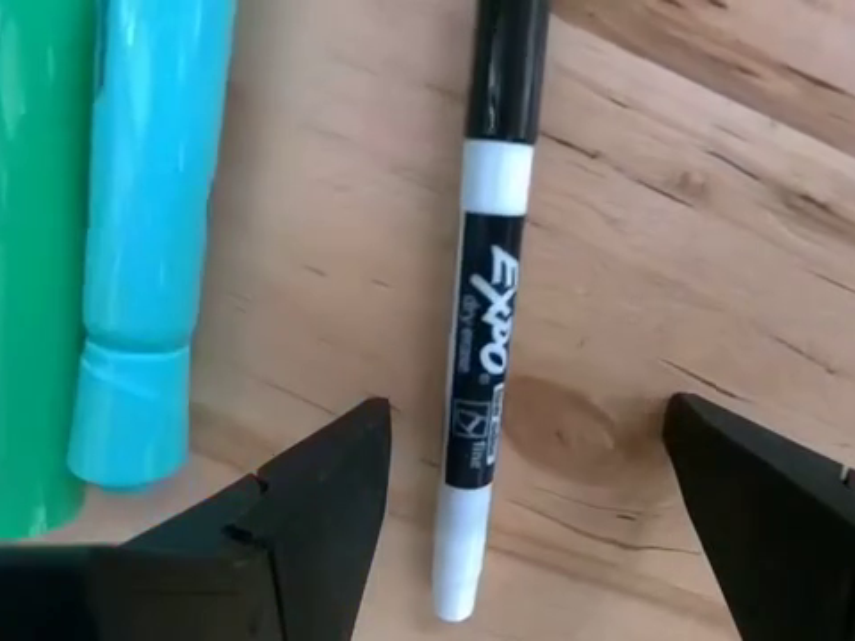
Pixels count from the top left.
Operator: The black-and-white dry-erase marker @ 512,36: which way does the blue marker @ 162,36 have to move to get there, right or left?
Robot: right
Operator: Based on this camera view, which vertical direction (up or down) moves the gripper toward the black-and-white dry-erase marker @ 512,36?
Robot: up
